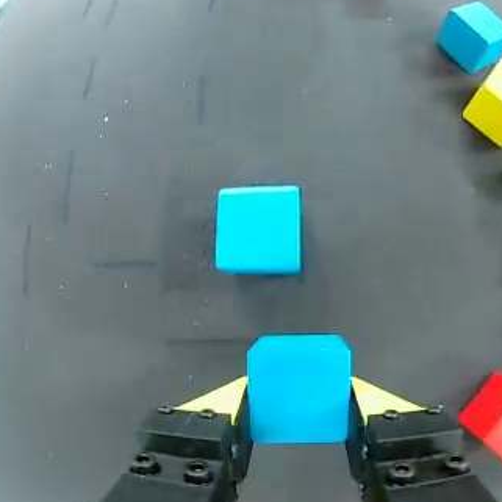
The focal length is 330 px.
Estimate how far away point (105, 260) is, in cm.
14.8
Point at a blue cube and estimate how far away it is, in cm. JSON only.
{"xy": [257, 241], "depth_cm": 11.8}
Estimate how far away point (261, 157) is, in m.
0.151
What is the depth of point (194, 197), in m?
0.150
